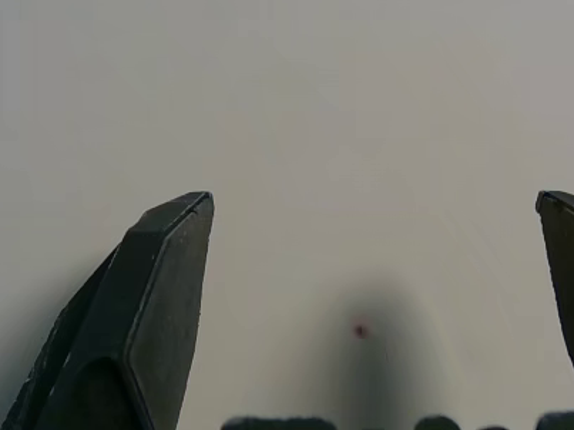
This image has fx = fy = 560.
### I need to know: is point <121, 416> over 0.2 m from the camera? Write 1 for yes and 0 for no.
0

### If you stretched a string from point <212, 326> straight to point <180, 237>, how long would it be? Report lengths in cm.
4.1 cm

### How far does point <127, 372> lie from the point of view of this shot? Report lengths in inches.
3.1 in

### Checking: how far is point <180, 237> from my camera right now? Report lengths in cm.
10.6 cm

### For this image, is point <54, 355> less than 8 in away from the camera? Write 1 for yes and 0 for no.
1

